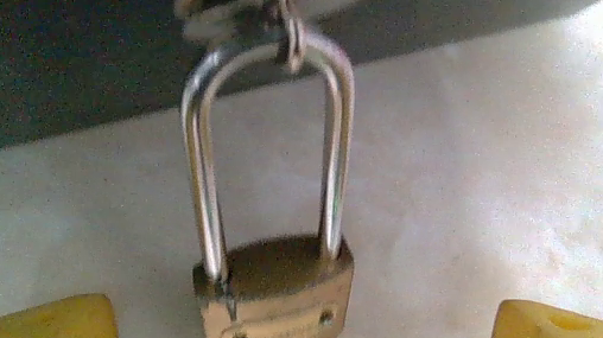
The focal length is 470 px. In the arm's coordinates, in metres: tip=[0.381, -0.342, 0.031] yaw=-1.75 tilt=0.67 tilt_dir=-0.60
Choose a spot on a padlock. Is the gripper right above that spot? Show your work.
Padlock: pixel (273, 298)
Going straight down, the gripper lands at: (304, 321)
Offset right in the image ≈ -0.009 m
Offset up in the image ≈ 0.006 m
Image right, in the arm's axes = (cos(yaw), sin(yaw)) = (cos(-1.75), sin(-1.75)) = (-0.178, -0.984)
Image up, in the arm's axes = (-sin(yaw), cos(yaw)) = (0.984, -0.178)
Move = offset right × image right + offset up × image up = -0.009 × (-0.178, -0.984) + 0.006 × (0.984, -0.178) = (0.008, 0.008) m
Goal = tip + move = (0.381, -0.342) + (0.008, 0.008) = (0.389, -0.334) m
Length of the move = √(0.008² + 0.008²) = 0.011 m
Lined up (within 0.02 m)? 0.011 < 0.02, so yes
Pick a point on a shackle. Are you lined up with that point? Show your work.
Shackle: pixel (254, 46)
Going straight down, the gripper lands at: (304, 321)
Offset right in the image ≈ -0.019 m
Offset up in the image ≈ 0.041 m
Image right, in the arm's axes = (cos(yaw), sin(yaw)) = (cos(-1.75), sin(-1.75)) = (-0.178, -0.984)
Image up, in the arm's axes = (-sin(yaw), cos(yaw)) = (0.984, -0.178)
Move = offset right × image right + offset up × image up = -0.019 × (-0.178, -0.984) + 0.041 × (0.984, -0.178) = (0.044, 0.011) m
Goal = tip + move = (0.381, -0.342) + (0.044, 0.011) = (0.425, -0.331) m
Length of the move = √(0.044² + 0.011²) = 0.045 m
Lined up (within 0.02 m)? 0.045 ≥ 0.02, so no
